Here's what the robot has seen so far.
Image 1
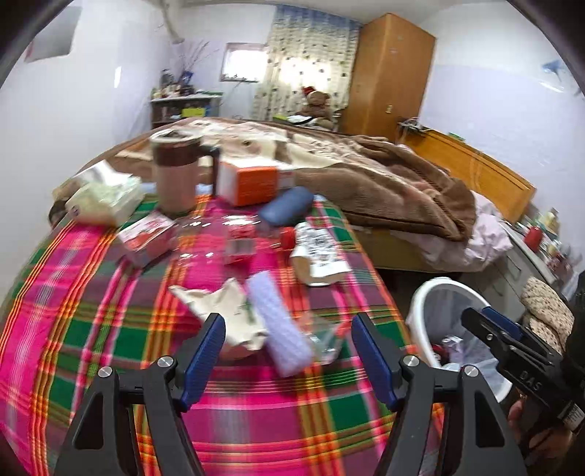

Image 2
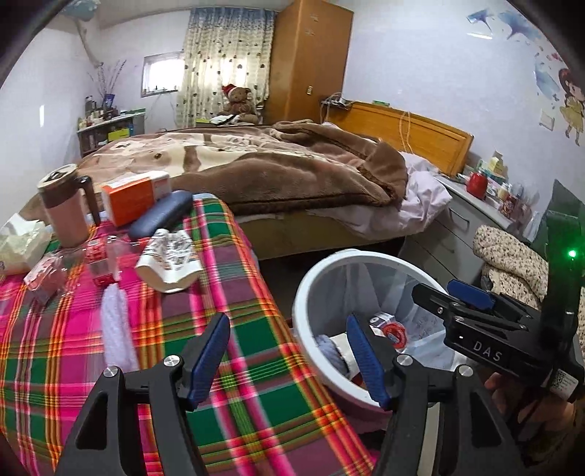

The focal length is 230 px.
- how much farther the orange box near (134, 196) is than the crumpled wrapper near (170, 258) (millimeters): 56
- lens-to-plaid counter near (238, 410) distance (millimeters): 151
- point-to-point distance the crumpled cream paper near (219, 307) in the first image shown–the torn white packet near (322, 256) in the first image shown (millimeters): 151
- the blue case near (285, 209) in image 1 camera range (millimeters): 365
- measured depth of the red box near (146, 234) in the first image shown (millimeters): 246
